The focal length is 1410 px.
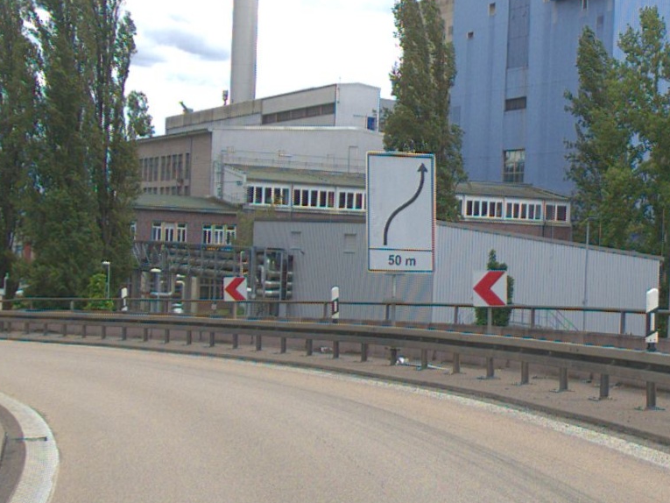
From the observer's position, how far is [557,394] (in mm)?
17707

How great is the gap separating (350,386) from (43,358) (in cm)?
1347

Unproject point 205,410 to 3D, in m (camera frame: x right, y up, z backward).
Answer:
(-1.66, -1.96, -18.58)

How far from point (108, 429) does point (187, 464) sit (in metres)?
3.77

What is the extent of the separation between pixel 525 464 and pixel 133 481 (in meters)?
3.31

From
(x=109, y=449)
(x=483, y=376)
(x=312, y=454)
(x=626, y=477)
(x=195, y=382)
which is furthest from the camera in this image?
(x=195, y=382)

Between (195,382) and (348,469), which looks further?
(195,382)

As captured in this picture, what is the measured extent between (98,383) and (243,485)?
13.5 m

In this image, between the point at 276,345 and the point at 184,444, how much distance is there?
1783 centimetres

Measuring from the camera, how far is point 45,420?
702 inches

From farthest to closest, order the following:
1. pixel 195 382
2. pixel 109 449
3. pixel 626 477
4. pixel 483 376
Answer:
pixel 195 382 > pixel 483 376 > pixel 109 449 > pixel 626 477

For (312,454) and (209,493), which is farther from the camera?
(312,454)

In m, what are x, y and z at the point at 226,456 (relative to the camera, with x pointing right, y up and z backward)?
(-1.01, -1.84, -13.50)

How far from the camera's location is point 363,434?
49.1 ft

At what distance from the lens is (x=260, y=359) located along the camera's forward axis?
93.0ft

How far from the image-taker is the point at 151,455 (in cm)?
1396

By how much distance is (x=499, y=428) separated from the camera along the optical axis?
586 inches

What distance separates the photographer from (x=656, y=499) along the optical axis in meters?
9.88

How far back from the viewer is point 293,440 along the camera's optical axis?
48.4ft

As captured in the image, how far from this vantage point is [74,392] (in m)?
22.8

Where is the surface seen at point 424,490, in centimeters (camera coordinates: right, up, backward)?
(69, -176, -1090)

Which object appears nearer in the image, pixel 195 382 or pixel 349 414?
pixel 349 414

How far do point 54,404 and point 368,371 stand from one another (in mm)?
5522
